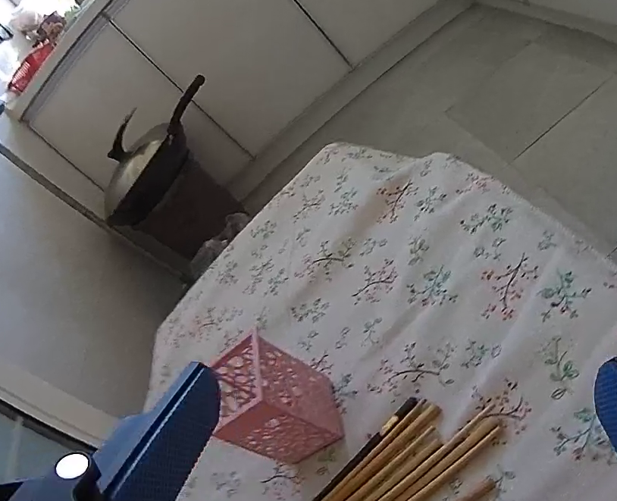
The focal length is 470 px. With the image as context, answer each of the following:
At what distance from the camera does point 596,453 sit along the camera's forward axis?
231 millimetres

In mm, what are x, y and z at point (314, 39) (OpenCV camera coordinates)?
(-4, -595, 1233)

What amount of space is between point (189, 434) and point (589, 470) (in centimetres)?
25.5

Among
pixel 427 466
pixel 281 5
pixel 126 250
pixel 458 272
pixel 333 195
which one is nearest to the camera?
pixel 427 466

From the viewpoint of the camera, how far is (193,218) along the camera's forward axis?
117.5 centimetres

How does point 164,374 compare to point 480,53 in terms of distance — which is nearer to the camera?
point 164,374

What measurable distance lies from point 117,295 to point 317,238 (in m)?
0.749

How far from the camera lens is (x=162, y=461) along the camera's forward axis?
0.288 ft

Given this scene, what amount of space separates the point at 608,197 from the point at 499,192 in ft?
1.059

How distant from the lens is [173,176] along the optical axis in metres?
1.112

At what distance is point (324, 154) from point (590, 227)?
416 millimetres

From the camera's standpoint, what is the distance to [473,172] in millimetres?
465

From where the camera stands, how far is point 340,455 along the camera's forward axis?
378 mm

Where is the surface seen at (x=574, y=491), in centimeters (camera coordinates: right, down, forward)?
(15.7, 15.5, 22.8)

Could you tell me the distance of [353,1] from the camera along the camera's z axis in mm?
1186

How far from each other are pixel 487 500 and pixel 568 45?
973 mm

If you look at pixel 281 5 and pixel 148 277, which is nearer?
pixel 281 5

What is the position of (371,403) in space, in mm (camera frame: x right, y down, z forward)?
(51, 131, 384)

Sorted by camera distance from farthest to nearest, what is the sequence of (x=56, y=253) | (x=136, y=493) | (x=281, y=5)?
(x=281, y=5), (x=56, y=253), (x=136, y=493)

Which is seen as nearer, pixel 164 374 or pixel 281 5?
pixel 164 374

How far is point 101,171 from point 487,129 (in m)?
1.089

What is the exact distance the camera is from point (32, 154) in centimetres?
115.0

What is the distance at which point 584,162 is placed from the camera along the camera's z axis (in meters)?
0.666
